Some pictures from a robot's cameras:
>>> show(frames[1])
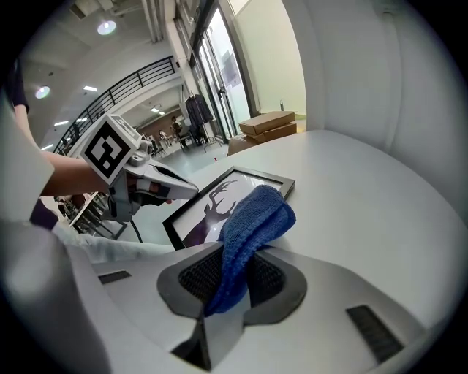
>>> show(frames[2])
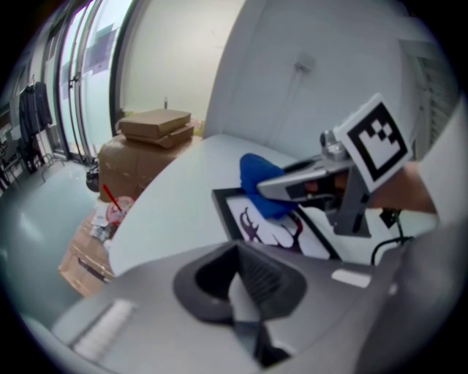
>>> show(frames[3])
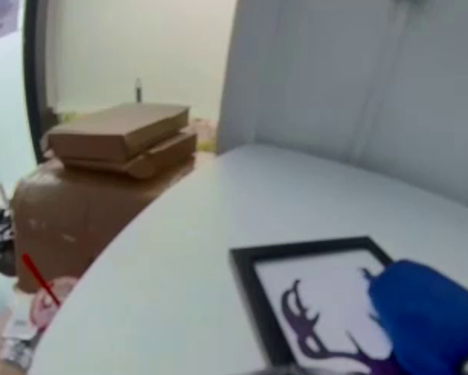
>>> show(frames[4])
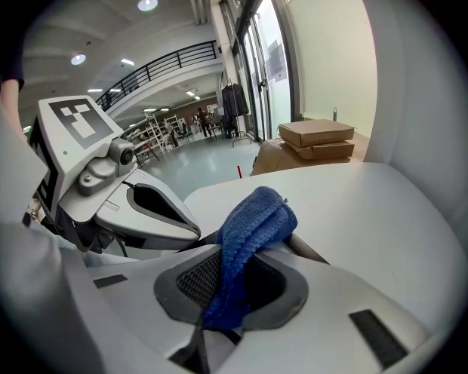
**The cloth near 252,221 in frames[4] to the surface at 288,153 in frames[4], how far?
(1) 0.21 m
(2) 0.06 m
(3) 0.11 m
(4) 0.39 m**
(4) 0.39 m

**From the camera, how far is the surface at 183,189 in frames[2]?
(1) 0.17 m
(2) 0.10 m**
(1) 0.17 m

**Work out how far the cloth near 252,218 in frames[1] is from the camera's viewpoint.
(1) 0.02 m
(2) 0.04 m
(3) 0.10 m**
(3) 0.10 m

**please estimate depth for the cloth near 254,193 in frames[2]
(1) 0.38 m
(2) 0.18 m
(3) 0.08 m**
(2) 0.18 m

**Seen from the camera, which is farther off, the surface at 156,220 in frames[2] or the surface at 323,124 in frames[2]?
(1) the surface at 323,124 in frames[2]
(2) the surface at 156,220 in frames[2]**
(1) the surface at 323,124 in frames[2]

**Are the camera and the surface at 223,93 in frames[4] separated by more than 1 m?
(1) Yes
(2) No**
(1) Yes

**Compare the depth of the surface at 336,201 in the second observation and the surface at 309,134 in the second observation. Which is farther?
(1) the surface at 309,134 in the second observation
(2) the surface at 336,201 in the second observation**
(1) the surface at 309,134 in the second observation

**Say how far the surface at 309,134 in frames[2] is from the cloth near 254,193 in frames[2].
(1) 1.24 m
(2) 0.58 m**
(2) 0.58 m

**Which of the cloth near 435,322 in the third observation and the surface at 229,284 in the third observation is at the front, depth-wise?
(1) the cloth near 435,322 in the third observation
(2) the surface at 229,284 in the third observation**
(1) the cloth near 435,322 in the third observation

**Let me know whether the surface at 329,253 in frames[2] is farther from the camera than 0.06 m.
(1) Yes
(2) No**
(1) Yes

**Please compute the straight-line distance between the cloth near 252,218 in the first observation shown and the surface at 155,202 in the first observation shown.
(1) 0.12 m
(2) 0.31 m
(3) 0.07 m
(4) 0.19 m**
(4) 0.19 m

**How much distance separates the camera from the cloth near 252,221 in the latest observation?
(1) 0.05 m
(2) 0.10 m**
(2) 0.10 m

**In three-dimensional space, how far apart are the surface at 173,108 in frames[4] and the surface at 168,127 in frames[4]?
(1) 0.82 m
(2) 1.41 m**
(1) 0.82 m

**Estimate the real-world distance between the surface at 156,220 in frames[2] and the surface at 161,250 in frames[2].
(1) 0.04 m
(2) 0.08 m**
(1) 0.04 m

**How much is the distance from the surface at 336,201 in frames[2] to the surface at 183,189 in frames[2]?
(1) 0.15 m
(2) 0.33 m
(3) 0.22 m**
(3) 0.22 m

